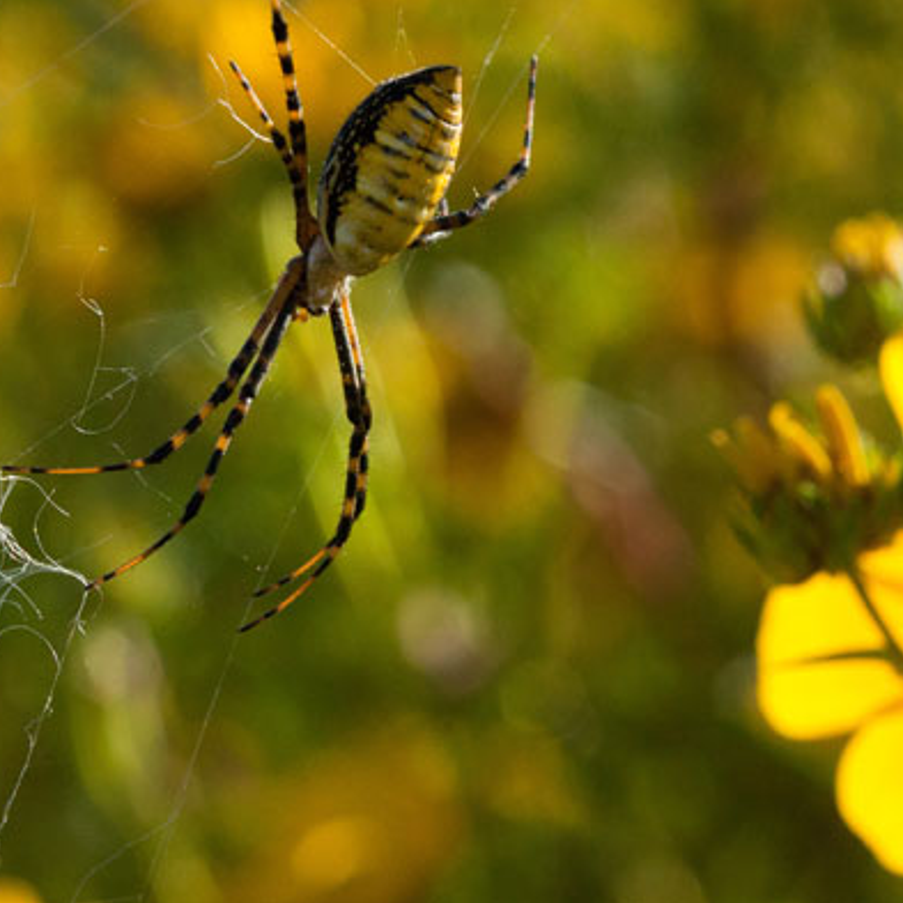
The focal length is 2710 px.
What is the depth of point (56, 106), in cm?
29.7
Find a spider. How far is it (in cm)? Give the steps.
Pixel: (334, 251)
Endpoints: (244, 630), (417, 72)
Apparent span = √((417 - 244)² + (630 - 72)²) = 584 px
Physical span ≈ 4.4 cm
Distance from the camera = focal length · physical span / apparent span = 2710 · 4.4 / 584 = 20.4 cm
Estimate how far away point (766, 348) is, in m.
0.300
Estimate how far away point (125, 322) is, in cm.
27.1
